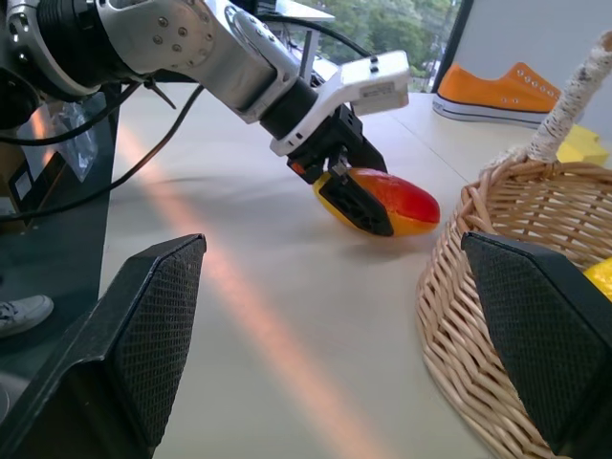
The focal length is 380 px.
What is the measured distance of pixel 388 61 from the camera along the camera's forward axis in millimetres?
250

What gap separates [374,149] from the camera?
31.1 cm

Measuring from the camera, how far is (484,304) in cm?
9.4

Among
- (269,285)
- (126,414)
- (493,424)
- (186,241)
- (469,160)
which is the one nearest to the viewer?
(126,414)

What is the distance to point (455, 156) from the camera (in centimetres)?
50.3

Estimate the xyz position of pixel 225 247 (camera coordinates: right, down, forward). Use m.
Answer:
(-0.059, 0.014, 0.293)

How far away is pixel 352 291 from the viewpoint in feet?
0.889

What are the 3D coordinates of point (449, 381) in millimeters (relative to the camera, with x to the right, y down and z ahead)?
(85, 87, 216)

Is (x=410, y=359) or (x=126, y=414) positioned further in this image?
(x=410, y=359)

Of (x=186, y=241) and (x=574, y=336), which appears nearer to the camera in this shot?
(x=574, y=336)

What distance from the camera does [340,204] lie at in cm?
28.3

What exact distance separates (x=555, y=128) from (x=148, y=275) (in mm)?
262

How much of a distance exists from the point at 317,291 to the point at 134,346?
0.211m

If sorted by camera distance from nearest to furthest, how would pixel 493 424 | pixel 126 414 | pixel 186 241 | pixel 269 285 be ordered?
1. pixel 126 414
2. pixel 186 241
3. pixel 493 424
4. pixel 269 285

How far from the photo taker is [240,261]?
283 millimetres

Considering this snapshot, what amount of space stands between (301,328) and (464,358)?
0.097 metres

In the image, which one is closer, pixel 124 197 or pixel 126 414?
pixel 126 414

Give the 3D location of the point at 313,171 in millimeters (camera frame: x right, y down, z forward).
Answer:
(9, -44, 288)

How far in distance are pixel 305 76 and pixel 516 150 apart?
17.6 centimetres

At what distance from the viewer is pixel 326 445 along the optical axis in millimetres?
189

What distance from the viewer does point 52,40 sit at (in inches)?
8.77

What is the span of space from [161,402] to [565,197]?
0.976 ft

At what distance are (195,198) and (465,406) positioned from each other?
26.0 centimetres
